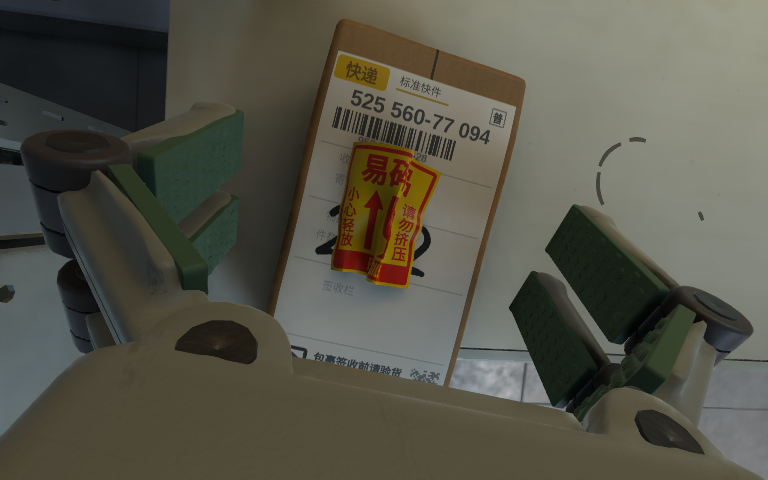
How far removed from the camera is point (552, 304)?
0.122m

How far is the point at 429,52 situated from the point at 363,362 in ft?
0.401

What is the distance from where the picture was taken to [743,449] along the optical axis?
1.267 meters

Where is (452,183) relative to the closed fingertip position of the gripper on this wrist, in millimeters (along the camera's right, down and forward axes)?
(22, -16, 9)

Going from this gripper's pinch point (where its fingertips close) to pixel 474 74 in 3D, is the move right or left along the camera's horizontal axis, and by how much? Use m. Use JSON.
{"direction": "right", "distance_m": 0.030}

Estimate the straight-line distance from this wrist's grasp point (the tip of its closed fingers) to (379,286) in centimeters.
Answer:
2.7

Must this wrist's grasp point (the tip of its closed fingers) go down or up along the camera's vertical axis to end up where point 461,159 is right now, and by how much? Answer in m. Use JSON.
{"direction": "up", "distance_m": 0.025}

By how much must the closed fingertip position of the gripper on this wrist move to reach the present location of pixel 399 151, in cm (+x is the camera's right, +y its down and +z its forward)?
(0.1, -2.4, -0.8)

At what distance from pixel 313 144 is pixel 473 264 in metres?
0.077

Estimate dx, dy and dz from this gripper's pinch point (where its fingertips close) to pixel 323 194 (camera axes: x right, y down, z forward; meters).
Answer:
(-0.027, -0.011, 0.004)

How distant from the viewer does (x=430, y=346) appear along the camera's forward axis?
5.59 inches

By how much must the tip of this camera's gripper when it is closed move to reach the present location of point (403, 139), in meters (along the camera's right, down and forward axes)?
(0.003, -0.032, 0.005)

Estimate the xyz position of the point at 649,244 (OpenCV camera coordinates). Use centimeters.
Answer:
(16.0, 0.3, 21.2)

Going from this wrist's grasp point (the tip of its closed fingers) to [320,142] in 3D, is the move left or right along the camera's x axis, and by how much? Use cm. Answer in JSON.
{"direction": "left", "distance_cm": 2.8}

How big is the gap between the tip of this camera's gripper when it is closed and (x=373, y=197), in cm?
1.3

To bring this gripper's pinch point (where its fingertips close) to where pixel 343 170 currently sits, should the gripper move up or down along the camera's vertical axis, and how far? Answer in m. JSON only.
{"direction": "up", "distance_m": 0.020}

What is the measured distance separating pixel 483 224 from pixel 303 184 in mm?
72

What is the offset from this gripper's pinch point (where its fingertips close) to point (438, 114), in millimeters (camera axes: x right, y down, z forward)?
(16, -42, 6)

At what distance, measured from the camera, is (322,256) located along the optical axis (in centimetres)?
13.4

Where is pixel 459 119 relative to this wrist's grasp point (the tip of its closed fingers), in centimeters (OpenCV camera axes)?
(2.5, -4.0, 0.7)
